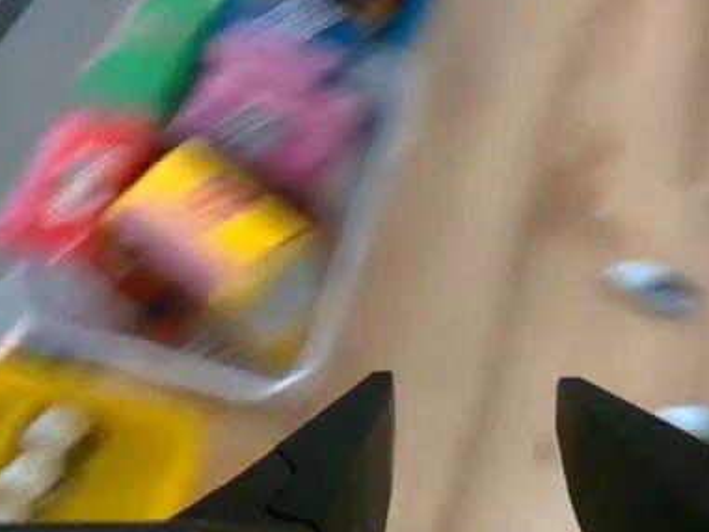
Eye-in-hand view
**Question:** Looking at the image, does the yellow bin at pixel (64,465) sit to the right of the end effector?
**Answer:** no

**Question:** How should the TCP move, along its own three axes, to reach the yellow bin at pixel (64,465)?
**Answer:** left: 19.5 centimeters / down: 13.3 centimeters / forward: 16.1 centimeters

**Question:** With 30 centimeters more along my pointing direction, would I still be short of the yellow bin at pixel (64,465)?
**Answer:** no

